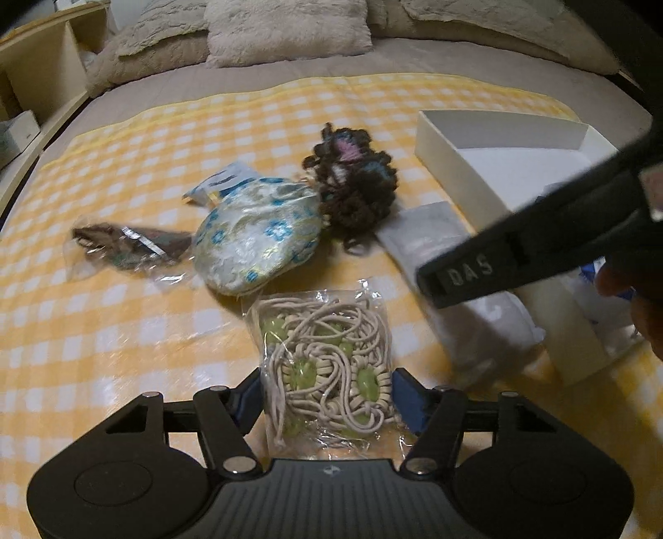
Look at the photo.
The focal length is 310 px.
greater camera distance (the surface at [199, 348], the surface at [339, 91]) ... the surface at [339, 91]
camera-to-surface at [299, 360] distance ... 14.4 centimeters
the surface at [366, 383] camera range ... 14.2 centimeters
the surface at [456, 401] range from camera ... 8.9 centimeters
